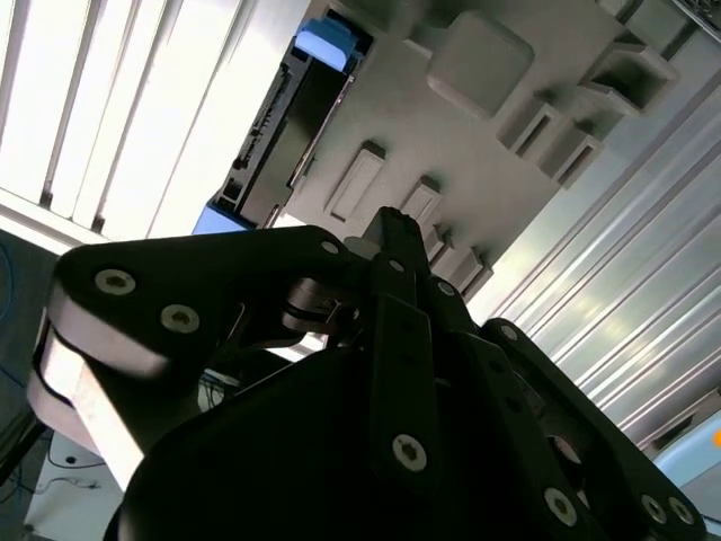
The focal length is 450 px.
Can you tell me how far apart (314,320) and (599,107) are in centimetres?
26.8

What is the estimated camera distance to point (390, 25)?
10.41 inches

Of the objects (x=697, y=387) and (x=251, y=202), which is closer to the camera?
(x=251, y=202)

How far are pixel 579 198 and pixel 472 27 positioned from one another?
219 millimetres

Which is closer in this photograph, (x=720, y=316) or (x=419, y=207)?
(x=419, y=207)

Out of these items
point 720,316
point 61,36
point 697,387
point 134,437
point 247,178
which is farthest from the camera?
point 697,387

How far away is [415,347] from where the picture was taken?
90 millimetres

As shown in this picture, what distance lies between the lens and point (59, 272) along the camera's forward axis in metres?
0.07

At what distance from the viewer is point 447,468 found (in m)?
0.07

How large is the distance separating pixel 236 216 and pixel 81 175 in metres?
0.22

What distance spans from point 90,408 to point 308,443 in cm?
3.9

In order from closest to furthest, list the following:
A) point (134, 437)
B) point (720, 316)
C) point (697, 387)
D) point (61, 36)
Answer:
point (134, 437)
point (61, 36)
point (720, 316)
point (697, 387)

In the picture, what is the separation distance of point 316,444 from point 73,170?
1.107 feet

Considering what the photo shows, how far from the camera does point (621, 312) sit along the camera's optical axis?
1.230ft

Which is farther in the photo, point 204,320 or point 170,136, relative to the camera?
point 170,136

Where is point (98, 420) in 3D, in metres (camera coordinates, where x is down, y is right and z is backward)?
(0.025, -0.043, -0.073)

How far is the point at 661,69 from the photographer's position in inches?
9.60

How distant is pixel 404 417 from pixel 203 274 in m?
0.05

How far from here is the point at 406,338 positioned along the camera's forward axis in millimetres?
92

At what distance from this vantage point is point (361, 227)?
1.085 ft

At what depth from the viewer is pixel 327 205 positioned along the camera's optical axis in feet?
1.04

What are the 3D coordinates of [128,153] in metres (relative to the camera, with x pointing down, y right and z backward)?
(-0.081, -0.164, -0.314)

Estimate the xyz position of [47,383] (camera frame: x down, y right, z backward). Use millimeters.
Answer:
(22, -59, -83)
